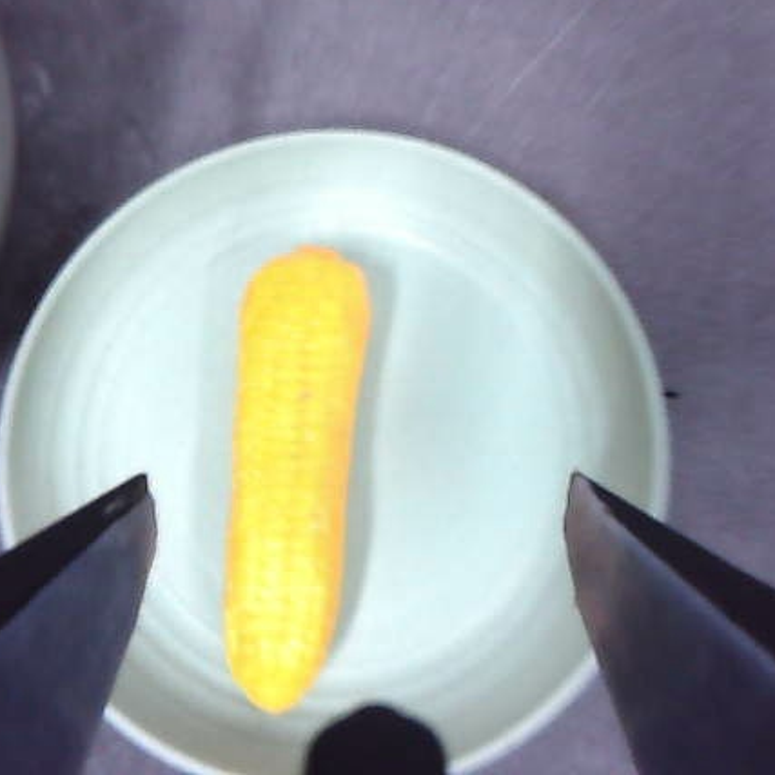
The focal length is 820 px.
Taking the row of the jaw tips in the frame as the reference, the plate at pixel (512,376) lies above it.
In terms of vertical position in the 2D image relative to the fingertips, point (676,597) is further down.
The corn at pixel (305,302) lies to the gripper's left.
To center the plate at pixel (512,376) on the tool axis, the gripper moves 2.0 in to the right and 1.5 in down.
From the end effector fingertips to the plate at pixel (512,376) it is 5.8 in.
